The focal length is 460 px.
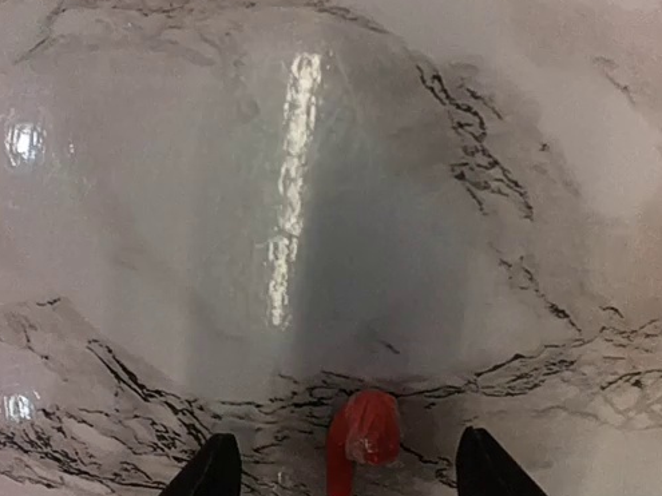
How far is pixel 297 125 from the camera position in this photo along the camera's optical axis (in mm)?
98

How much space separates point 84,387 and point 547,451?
12.2 cm

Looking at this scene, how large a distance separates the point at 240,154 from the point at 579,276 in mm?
85

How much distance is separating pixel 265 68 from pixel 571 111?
0.07 meters

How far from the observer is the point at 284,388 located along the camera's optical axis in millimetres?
104

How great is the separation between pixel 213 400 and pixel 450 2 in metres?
0.11

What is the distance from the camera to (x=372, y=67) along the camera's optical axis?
0.10 meters

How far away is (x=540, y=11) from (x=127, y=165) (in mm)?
107

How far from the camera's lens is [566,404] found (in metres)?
0.10

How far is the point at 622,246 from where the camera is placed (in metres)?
0.10

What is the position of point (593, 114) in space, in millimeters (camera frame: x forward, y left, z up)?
(97, -64, 32)

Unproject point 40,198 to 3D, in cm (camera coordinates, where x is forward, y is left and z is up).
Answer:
(10.1, 7.4, 1.2)

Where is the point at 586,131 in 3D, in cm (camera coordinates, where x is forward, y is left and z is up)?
(9.7, -6.2, 2.8)

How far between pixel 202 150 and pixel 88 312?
5.0 centimetres

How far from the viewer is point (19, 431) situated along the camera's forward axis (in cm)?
10.8

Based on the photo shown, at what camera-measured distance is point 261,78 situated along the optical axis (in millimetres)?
98

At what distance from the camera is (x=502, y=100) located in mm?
97

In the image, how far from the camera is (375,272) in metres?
0.10
